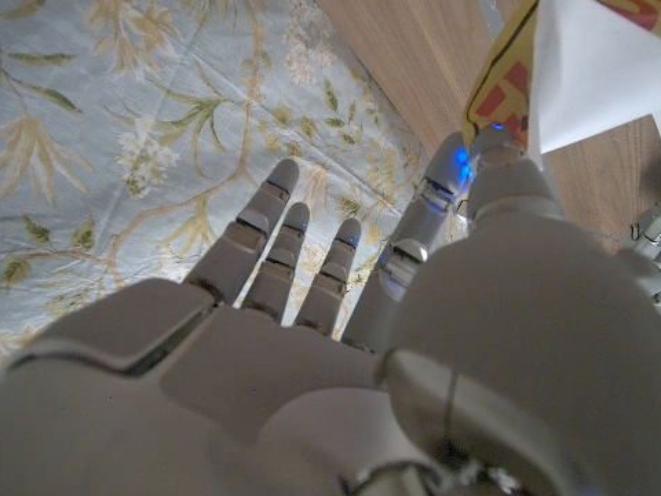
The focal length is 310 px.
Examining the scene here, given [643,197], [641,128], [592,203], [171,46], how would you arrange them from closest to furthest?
[641,128] → [171,46] → [643,197] → [592,203]

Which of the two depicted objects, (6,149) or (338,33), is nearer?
(6,149)

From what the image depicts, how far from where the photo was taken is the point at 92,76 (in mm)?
376

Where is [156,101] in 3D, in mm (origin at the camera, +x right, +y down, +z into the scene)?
(-234, -181, 416)

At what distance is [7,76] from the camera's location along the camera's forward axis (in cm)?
34.2

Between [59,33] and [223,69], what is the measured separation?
179 mm

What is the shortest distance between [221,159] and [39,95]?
0.689ft

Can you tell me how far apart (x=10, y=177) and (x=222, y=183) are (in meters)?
0.246

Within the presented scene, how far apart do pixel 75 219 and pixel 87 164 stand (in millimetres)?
71

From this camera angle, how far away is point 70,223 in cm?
40.8

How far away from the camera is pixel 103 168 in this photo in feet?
1.348

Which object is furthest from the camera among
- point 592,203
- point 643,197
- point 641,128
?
point 592,203

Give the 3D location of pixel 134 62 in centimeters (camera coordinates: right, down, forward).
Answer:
(-24.7, -21.5, 39.1)

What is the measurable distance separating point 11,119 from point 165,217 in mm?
185

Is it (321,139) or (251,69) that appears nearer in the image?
(251,69)

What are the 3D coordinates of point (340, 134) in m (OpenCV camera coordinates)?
(0.019, -0.190, 0.564)

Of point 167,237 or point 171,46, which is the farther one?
point 167,237

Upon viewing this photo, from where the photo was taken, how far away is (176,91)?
1.388ft

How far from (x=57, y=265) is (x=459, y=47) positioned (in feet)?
1.956

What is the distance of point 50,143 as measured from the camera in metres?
0.379

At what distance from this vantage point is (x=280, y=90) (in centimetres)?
48.8

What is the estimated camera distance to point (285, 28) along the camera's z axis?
463 mm

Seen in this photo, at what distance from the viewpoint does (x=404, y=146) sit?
65.6cm
